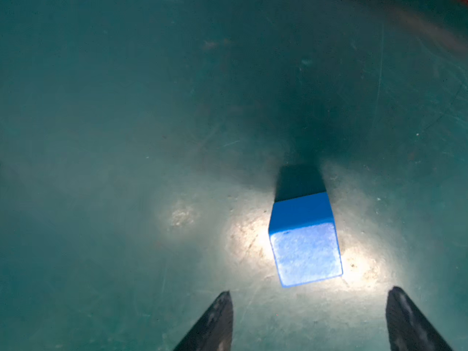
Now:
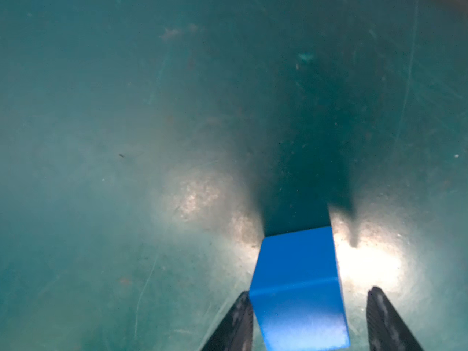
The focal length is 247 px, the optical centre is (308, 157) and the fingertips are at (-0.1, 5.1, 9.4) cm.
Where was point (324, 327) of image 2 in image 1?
[323, 258]
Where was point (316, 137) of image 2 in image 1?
[314, 121]
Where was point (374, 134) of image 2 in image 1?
[357, 118]
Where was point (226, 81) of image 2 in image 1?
[248, 80]
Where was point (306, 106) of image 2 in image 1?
[307, 98]
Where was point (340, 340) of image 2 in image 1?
[335, 269]
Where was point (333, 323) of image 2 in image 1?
[330, 255]
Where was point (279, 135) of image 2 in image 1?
[286, 120]
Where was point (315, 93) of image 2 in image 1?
[313, 88]
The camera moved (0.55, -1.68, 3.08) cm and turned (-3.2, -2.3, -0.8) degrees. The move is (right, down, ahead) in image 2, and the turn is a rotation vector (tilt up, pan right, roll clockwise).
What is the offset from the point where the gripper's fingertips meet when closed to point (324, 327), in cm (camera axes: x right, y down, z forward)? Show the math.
In image 1: (323, 258)
Lens distortion: small
With the camera's turn undone = (323, 258) rotated by (3.2, 2.3, 0.8) degrees = (331, 243)
Parallax in y = 243 - 327 = -84 px
Pixels from centre = 243 - 157 = 86 px
Depth = (focal length * move down - pixels from centre * move ahead) / parallax = (247 * (-1.68) - 86 * 3.08) / (-84) = (-414.96 - 264.88) / (-84) = -679.84 / (-84) = 8.1 cm
Right of the camera ~ 0.5 cm
Down from the camera ~ 5.2 cm
Offset = (right, down, depth) - fingertips = (0.5, 5.2, 8.1) - (-0.1, 5.1, 9.4) = (0.6, 0.1, -1.3) cm
Would the fingertips close on that exact spot? yes
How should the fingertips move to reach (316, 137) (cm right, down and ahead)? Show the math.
In image 1: (314, 121)
Lens distortion: small
With the camera's turn undone = (314, 121) rotated by (3.2, 2.3, 0.8) degrees = (325, 107)
Parallax in y = 107 - 137 = -30 px
Pixels from centre = 107 - 157 = -50 px
Depth = (focal length * move down - pixels from centre * move ahead) / parallax = (247 * (-1.68) - (-50) * 3.08) / (-30) = (-414.96 - (-154)) / (-30) = -260.96 / (-30) = 8.7 cm
Right of the camera = (x - centre x) * depth / focal length = (316 - 308) * 8.7 / 247 = 0.3 cm
Down from the camera = (y - centre y) * depth / focal length = (137 - 157) * 8.7 / 247 = -0.7 cm
Offset = (right, down, depth) - fingertips = (0.3, -0.7, 8.7) - (-0.1, 5.1, 9.4) = (0.4, -5.8, -0.7) cm
Would the fingertips close on that exact spot? no
